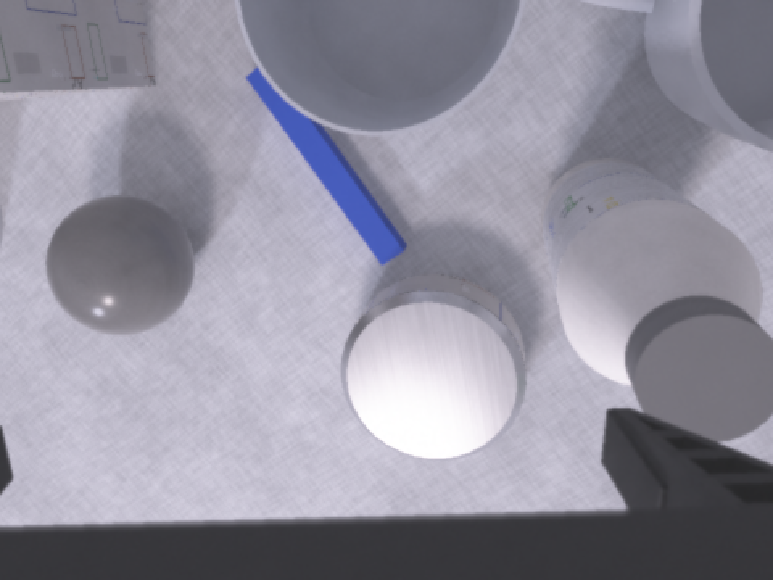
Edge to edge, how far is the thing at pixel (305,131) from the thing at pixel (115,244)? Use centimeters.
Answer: ~6.7 cm
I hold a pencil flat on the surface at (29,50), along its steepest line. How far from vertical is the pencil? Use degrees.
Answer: ~0 degrees
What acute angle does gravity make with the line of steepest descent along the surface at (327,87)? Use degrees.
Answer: ~12 degrees
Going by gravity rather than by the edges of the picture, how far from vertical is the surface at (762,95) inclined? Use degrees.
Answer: ~90 degrees
